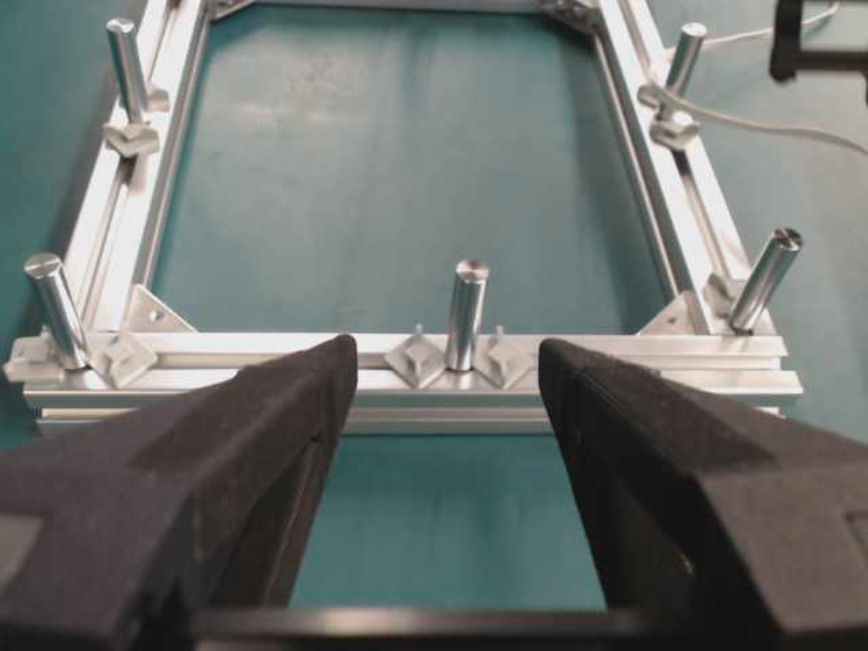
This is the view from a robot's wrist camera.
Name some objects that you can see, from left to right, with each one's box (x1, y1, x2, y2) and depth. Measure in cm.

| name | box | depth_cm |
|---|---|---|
| metal cylindrical peg | [24, 252, 88, 370] | 29.4 |
| silver aluminum frame | [24, 0, 803, 433] | 38.6 |
| metal cylindrical peg | [106, 18, 148, 123] | 38.7 |
| metal cylindrical peg | [446, 260, 490, 372] | 30.5 |
| white cable | [655, 84, 868, 156] | 45.4 |
| metal cylindrical peg | [658, 23, 707, 121] | 42.4 |
| metal cylindrical peg | [728, 228, 803, 332] | 33.0 |

